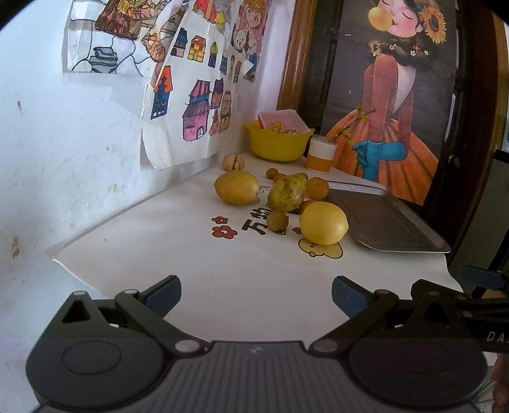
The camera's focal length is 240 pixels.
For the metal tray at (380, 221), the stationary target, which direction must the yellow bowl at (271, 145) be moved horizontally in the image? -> right
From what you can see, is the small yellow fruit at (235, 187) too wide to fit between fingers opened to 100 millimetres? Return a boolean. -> False
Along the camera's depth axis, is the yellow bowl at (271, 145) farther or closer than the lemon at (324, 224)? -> farther
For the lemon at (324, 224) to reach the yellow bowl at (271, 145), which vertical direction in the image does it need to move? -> up
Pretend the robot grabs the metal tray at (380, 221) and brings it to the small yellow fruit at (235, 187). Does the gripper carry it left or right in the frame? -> left
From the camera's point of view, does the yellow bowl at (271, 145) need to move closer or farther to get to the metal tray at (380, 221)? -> closer
